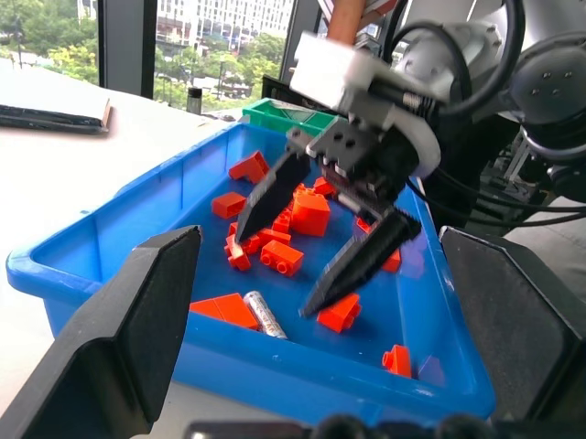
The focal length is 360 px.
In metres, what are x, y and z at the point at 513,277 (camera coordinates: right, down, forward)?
(0.044, 0.012, 0.072)

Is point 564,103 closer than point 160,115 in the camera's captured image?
Yes

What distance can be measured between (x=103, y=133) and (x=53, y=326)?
40.1cm

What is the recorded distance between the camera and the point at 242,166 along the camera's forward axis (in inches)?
15.80

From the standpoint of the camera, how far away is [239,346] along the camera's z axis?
0.463ft

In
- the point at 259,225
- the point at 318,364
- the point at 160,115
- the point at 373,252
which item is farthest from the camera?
the point at 160,115

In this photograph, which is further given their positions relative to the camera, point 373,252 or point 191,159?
point 191,159

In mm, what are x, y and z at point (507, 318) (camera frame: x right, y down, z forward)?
(43, 20, 72)

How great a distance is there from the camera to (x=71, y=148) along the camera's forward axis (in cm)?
43.6

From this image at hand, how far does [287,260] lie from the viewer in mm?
257

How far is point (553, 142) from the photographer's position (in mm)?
262

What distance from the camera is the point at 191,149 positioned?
0.949 feet

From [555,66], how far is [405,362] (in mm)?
207

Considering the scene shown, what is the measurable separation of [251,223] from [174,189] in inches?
2.76

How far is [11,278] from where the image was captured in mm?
142

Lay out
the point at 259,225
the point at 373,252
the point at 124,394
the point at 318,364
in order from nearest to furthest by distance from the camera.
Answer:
the point at 124,394 < the point at 318,364 < the point at 373,252 < the point at 259,225

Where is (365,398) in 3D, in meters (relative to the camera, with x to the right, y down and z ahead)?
(0.028, 0.069, 0.138)

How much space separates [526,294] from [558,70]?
0.751 feet

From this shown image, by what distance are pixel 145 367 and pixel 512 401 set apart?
0.07 m

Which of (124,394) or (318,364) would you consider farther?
(318,364)

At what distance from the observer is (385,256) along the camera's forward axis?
0.19 meters

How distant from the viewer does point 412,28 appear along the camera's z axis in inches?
8.53

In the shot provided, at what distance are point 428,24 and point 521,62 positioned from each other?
0.08 metres
